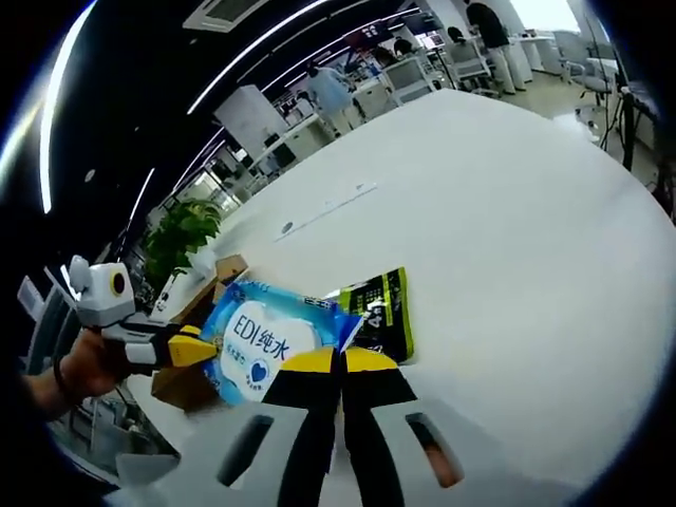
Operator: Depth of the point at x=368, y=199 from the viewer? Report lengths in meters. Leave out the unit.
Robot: 0.431
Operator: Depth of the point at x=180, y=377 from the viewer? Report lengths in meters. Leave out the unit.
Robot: 0.260
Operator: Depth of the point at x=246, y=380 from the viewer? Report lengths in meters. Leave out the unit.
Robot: 0.132
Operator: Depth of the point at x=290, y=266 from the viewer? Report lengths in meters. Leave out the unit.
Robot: 0.432
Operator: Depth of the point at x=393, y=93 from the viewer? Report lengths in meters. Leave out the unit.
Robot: 1.872
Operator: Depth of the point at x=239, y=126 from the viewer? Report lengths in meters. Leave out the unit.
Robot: 4.555
